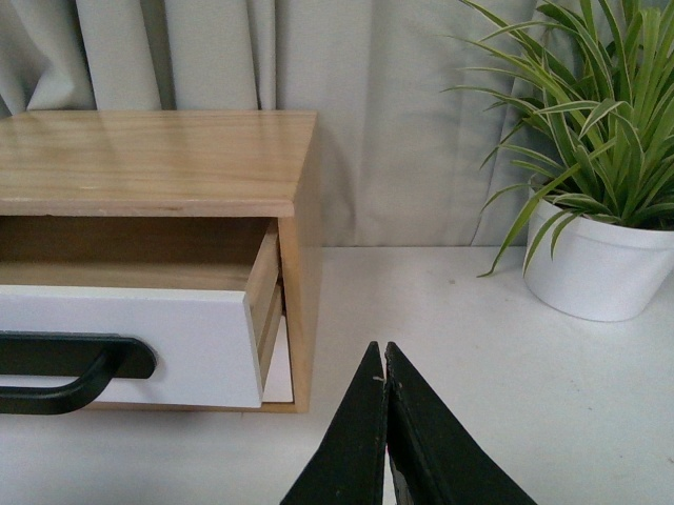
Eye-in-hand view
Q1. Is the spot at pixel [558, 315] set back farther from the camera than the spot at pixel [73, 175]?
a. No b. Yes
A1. b.

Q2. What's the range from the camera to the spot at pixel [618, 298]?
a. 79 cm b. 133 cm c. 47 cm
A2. c.

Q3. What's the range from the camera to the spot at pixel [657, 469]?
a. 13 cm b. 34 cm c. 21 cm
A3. b.

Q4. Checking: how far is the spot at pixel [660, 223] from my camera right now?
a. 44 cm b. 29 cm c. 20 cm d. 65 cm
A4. a.

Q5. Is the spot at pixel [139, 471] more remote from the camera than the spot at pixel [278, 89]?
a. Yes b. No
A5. b.

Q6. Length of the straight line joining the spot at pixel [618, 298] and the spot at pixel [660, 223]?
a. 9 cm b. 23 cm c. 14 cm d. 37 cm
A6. a.

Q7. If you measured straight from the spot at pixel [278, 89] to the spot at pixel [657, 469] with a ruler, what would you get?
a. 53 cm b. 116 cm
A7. a.

